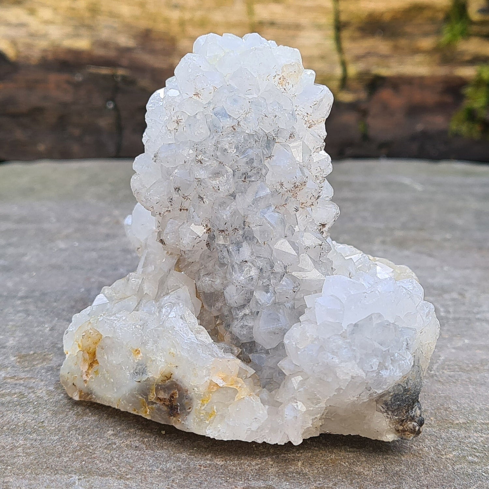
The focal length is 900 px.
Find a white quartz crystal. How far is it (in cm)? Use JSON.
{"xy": [249, 271], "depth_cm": 18.3}
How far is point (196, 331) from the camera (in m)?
0.180
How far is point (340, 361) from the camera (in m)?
0.169
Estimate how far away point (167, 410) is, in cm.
17.6
